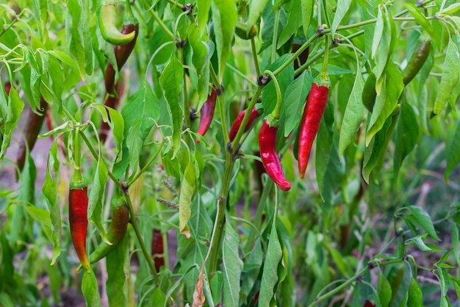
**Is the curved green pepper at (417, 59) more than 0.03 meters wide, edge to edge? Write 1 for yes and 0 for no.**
0

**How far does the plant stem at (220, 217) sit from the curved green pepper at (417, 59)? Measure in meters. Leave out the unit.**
0.298

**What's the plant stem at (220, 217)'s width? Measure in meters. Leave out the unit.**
0.009

